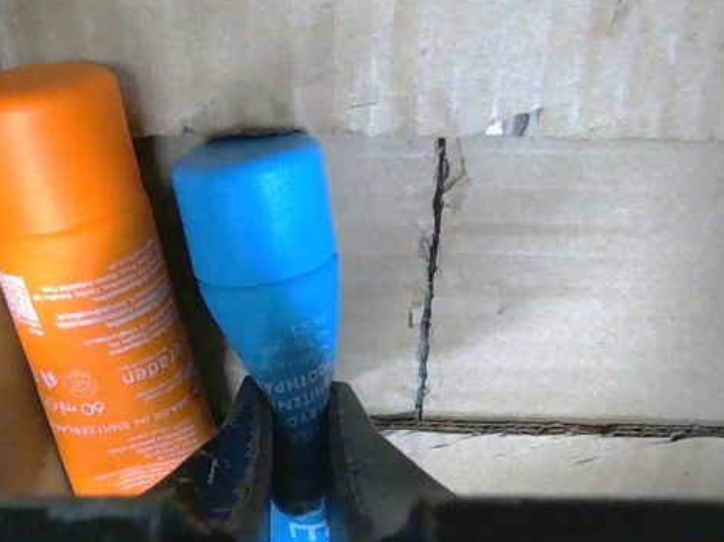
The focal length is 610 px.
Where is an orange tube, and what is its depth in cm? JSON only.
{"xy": [38, 133], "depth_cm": 10.1}
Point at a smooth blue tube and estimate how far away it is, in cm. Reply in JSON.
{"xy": [249, 192], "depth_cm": 10.4}
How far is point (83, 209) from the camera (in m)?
0.109
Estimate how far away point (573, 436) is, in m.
0.161
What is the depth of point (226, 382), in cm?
15.9
